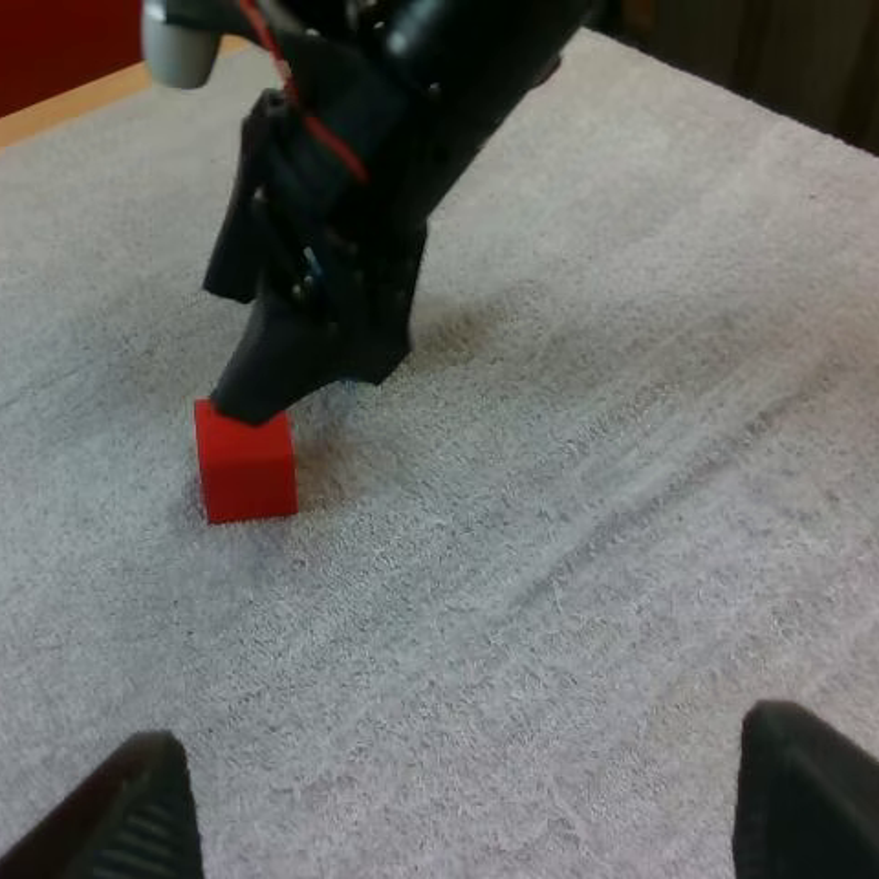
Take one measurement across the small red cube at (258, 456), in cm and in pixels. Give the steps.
Physical span ≈ 3.7 cm
Edge pixels: (200, 462), (291, 453)
Span in pixels = sqrt((291 - 200)^2 + (462 - 453)^2) = 91 px
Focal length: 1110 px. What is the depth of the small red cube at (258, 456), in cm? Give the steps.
Distance = focal length * physical span / span in pixels = 1110 * 3.7 / 91 = 45.1 cm
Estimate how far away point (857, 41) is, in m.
1.42
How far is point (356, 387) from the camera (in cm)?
54.4
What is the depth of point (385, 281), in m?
0.37
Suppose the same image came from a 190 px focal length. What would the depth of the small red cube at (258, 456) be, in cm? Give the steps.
Distance = focal length * physical span / span in pixels = 190 * 3.7 / 91 = 7.7 cm
